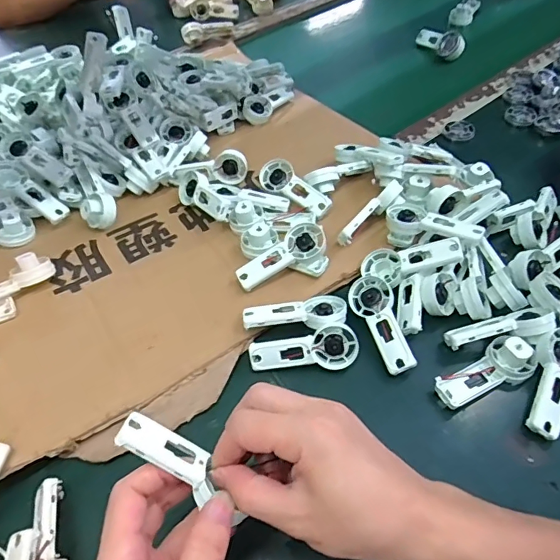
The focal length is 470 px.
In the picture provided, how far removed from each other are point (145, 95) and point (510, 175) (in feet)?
1.61

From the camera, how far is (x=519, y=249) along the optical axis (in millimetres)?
481

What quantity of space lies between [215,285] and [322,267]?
0.353ft

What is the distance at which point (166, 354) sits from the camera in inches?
16.72

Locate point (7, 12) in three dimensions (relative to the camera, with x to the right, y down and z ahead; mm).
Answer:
(-572, -561, 992)

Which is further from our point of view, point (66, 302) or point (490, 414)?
point (66, 302)

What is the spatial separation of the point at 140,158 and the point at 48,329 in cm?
22.7

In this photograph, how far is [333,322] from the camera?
1.380 feet

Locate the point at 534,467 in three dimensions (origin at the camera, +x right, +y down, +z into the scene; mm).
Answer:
(193, 142, 358)

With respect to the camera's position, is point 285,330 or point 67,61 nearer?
point 285,330

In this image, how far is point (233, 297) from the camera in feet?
1.51

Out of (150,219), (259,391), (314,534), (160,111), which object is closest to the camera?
(314,534)

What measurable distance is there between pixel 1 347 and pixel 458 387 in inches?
15.82

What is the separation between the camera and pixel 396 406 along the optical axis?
401mm

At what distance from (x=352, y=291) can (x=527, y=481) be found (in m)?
0.21

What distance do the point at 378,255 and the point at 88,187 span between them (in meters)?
0.34

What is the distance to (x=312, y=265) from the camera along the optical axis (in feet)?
1.55

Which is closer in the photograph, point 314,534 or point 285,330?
point 314,534

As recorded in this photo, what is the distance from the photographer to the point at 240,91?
2.040 ft

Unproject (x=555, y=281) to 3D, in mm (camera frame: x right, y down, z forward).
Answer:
(257, 1, 440)

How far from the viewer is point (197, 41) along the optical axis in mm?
839

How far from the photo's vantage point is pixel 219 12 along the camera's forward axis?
2.953 ft

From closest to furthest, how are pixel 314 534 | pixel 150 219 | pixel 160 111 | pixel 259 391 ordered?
pixel 314 534 → pixel 259 391 → pixel 150 219 → pixel 160 111
